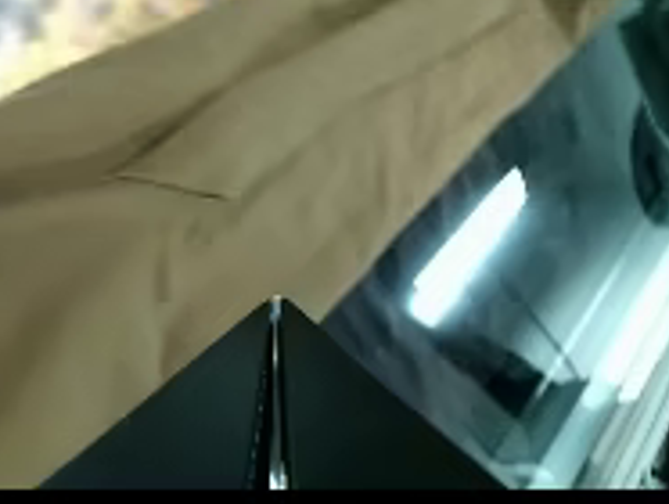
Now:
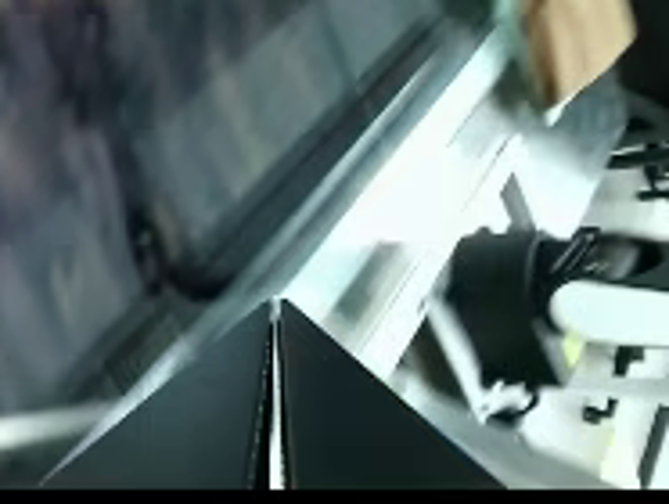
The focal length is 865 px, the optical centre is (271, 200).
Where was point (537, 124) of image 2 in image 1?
out of view
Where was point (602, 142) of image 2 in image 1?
out of view
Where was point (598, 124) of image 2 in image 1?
out of view
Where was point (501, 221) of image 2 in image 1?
out of view
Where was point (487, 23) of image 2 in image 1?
out of view
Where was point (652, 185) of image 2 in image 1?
out of view
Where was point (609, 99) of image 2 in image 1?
out of view
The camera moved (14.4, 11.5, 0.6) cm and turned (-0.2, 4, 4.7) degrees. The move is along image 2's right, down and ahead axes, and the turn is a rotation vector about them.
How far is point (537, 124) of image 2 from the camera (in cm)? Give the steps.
Same point in image 1: out of view, so can't triangulate
Depth ≈ 94.2 cm
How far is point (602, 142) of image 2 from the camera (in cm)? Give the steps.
Same point in image 1: out of view, so can't triangulate
Depth ≈ 108.2 cm
